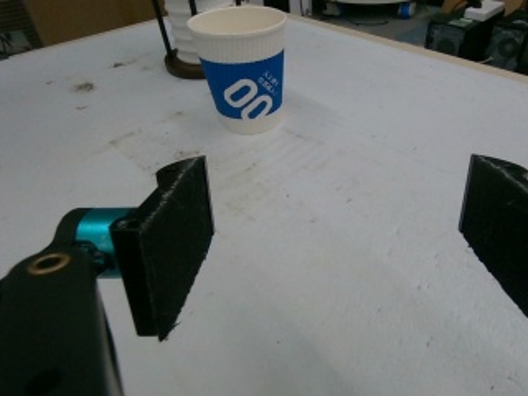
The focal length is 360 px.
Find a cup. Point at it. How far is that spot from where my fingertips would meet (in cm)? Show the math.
Where the fingertips would meet: pixel (336, 218), depth ≈ 11.2 cm
Cup: pixel (235, 56), depth ≈ 27.4 cm
Forward = object depth - fingertip depth = 27.4 - 11.2 = 16.2 cm
Right of the fingertips ≈ -6.5 cm
Down from the fingertips ≈ -11.4 cm
Distance = √(forward² + right² + down²) = √(16.2² + (-6.5)² + (-11.4)²) = 20.8 cm
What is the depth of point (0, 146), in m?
0.33
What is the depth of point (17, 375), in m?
0.04
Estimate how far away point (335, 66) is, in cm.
43.9
